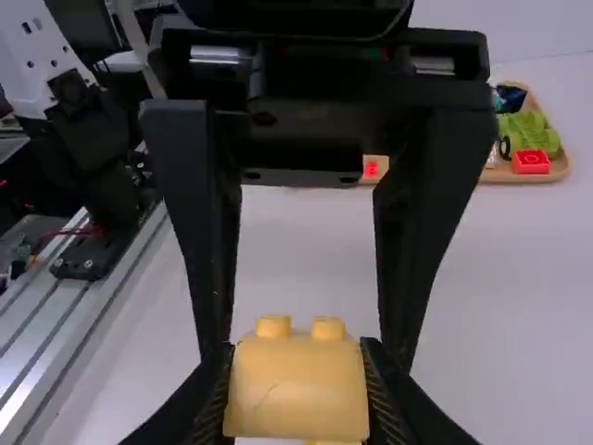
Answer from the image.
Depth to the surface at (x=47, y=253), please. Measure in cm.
42.8

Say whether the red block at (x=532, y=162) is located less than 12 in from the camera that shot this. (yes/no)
no

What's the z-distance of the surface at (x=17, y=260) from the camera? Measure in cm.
42.0

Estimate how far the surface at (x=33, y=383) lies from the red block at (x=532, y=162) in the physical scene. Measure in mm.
557

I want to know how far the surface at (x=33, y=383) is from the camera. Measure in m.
0.310

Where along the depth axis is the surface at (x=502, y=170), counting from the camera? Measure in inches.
17.8

